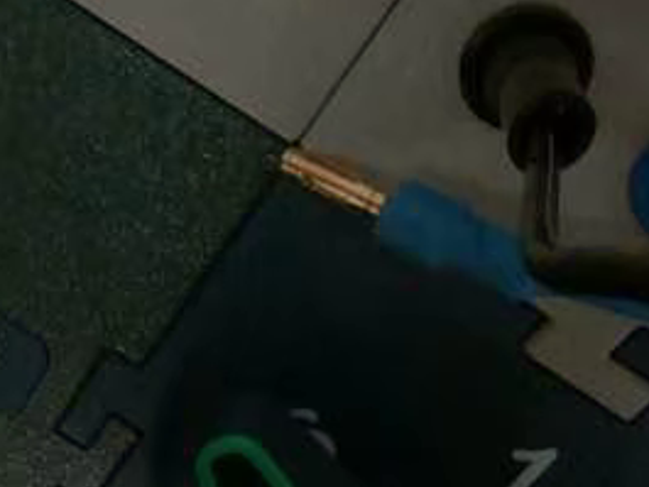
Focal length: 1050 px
Q1. Give me the depth of point (209, 118).
A1. 5.2 inches.

Q2. Give me the depth of point (285, 334).
A2. 5.5 inches.

Q3. Give me the depth of point (468, 189).
A3. 5.2 inches.

Q4. Give me the depth of point (148, 11).
A4. 5.0 inches.

Q5. Give me the depth of point (613, 57).
A5. 4.9 inches.

Q6. Give me the depth of point (1, 351).
A6. 5.7 inches.

Q7. Please estimate how far point (209, 118) lies from point (640, 140).
A7. 1.9 inches.

